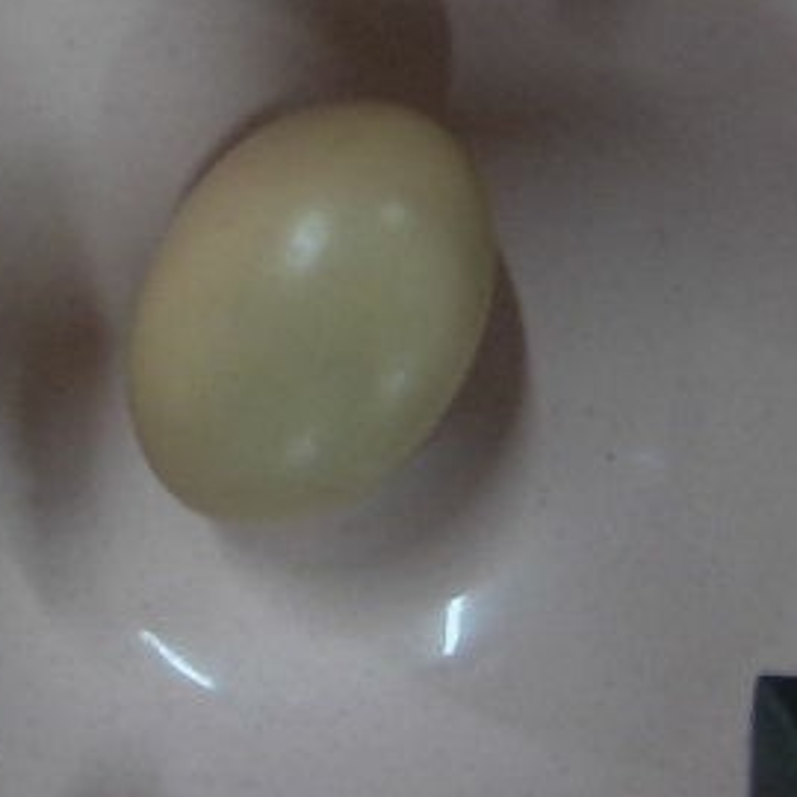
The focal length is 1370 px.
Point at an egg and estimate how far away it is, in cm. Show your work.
Location: (320, 275)
Edge pixels: (210, 514), (412, 110)
Size in the image = sqrt((412 - 210)^2 + (514 - 110)^2) = 452 px
Physical size ≈ 5.8 cm
Distance = focal length * physical size / size in the image = 1370 * 5.8 / 452 = 17.6 cm
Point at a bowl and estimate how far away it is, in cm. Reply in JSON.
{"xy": [780, 423], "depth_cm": 18.4}
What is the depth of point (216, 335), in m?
0.172
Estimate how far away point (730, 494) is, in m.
0.190
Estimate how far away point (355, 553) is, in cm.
20.1
